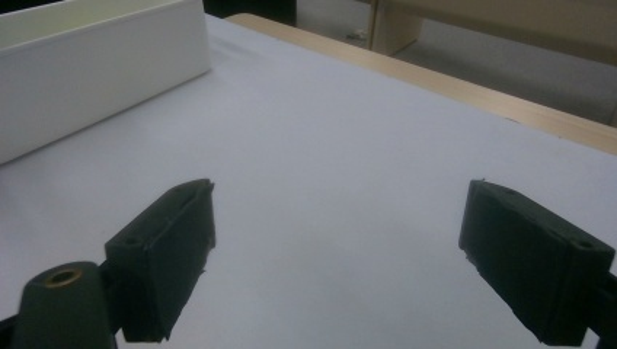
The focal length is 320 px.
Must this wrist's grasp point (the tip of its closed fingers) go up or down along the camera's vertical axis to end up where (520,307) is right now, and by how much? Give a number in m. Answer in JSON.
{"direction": "down", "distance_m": 0.025}

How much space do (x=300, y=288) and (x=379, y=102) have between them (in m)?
0.24

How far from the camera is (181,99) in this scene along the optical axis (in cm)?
37.8

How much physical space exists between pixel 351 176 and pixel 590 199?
205 millimetres

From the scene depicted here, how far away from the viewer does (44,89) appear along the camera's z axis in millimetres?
291

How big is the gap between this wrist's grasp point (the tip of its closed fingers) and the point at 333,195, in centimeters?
16.2

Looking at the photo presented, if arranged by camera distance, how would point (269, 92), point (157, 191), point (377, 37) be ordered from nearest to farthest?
point (157, 191)
point (269, 92)
point (377, 37)

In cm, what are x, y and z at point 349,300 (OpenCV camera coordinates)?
(2.8, 8.4, 21.0)

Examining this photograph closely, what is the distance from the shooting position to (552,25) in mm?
1266

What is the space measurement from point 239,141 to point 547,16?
4.982ft

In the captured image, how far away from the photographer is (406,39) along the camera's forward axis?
79.56 inches

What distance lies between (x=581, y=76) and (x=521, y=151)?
2138 mm

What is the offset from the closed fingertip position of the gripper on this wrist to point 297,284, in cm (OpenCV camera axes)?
(-1.6, 6.9, 10.6)

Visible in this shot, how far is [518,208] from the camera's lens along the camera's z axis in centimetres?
7.6

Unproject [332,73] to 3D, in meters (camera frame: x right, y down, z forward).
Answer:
(0.033, -0.135, 0.424)

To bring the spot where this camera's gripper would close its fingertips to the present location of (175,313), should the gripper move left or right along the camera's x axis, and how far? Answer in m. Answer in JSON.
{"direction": "left", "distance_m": 0.039}

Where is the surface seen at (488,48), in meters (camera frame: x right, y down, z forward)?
(1.186, -0.827, 2.067)

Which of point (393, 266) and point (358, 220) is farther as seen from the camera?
point (358, 220)

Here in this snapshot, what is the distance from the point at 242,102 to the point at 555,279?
35.0 centimetres

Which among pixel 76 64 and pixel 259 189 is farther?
pixel 76 64

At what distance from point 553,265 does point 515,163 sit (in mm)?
279

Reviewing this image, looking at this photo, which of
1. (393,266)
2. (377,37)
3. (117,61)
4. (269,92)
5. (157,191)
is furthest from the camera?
(377,37)

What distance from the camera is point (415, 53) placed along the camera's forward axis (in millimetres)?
1993

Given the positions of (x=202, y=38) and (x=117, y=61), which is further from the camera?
(x=202, y=38)

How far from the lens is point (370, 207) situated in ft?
0.87

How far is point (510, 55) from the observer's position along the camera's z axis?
199.6 centimetres

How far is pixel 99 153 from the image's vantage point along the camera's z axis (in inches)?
12.22
